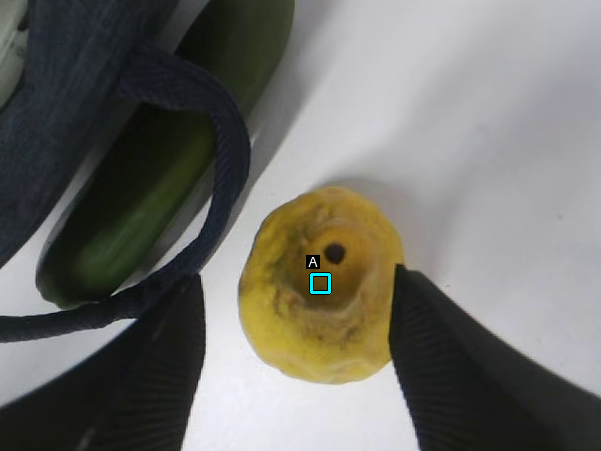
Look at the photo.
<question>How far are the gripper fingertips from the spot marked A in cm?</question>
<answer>roughly 3.2 centimeters</answer>
